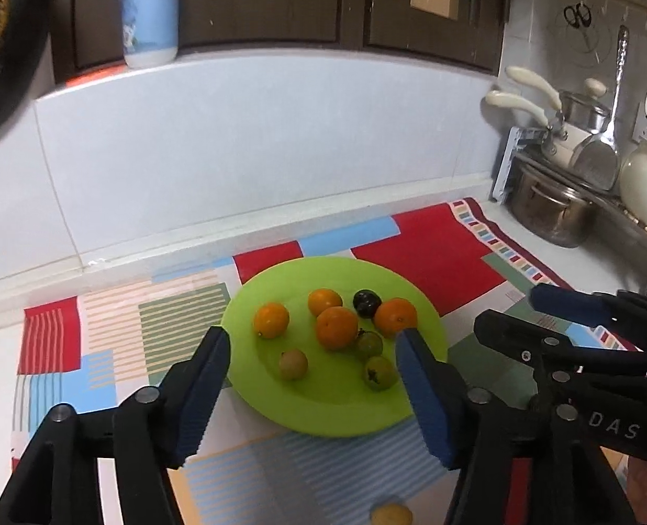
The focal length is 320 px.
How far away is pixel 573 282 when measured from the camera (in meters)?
0.405

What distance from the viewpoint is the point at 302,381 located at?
0.268m

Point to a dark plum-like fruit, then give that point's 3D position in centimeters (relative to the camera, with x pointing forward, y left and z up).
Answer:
(366,302), at (32.0, -4.3, -4.0)

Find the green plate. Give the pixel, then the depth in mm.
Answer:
(317, 411), 238 mm

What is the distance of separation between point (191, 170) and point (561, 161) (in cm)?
58.2

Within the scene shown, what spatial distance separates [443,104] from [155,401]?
500 millimetres

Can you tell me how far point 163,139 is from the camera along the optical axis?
0.278 meters

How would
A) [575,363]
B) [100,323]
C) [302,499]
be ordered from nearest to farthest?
[575,363]
[302,499]
[100,323]

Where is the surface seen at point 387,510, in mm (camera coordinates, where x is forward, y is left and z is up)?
(168, -45, -170)

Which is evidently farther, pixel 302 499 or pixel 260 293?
pixel 260 293

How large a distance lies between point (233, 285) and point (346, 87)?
268 mm

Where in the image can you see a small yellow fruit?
(390, 519)

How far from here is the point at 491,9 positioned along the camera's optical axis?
16.18 inches

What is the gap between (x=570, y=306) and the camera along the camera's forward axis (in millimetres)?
147

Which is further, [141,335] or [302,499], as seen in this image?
[141,335]

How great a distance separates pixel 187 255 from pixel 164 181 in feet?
0.301

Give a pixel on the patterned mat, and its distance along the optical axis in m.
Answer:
[447, 251], 0.440 m

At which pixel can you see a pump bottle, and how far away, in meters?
(149, 11), 0.195 meters

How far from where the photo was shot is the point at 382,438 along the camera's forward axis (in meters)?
0.232

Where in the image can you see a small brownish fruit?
[292, 364]

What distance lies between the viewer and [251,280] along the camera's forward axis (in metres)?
0.341

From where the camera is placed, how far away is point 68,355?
25.1 cm

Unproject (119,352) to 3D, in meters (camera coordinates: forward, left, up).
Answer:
(0.269, 0.206, -0.094)
